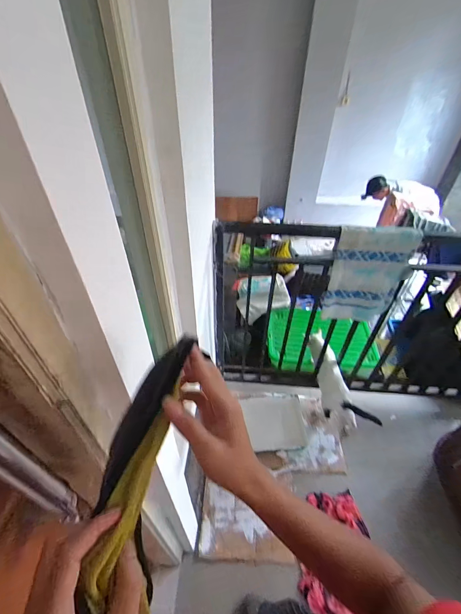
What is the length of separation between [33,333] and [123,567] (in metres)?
0.21

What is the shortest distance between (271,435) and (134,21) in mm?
1619

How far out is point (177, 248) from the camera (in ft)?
2.31

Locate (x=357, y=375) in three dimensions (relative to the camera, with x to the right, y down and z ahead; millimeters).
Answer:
(709, 381, 1648)

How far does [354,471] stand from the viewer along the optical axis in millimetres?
1500

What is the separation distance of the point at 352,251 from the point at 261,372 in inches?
33.75

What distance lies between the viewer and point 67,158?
25.0 centimetres

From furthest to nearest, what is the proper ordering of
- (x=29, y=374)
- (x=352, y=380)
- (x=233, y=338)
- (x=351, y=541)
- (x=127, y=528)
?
(x=233, y=338), (x=352, y=380), (x=351, y=541), (x=29, y=374), (x=127, y=528)

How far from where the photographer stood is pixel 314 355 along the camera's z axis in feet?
5.40

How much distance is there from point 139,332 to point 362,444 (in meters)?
1.44

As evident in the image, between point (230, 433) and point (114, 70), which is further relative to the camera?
point (114, 70)

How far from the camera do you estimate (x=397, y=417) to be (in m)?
1.58

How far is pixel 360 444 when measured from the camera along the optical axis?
1456 millimetres

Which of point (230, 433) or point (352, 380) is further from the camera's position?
point (352, 380)

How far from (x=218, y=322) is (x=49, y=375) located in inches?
42.14

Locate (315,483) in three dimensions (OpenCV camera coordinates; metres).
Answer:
(0.385, 0.802, 1.344)

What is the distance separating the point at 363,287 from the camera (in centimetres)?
114.3

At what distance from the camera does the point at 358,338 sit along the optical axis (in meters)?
1.45

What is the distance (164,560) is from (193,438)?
3.843 ft

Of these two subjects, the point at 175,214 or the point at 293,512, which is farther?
the point at 175,214

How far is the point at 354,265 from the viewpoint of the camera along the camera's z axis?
108.7 cm

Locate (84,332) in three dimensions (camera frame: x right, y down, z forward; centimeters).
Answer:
(-16.7, 2.9, 33.8)

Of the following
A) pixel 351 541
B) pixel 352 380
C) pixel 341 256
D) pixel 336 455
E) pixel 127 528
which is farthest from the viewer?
pixel 352 380
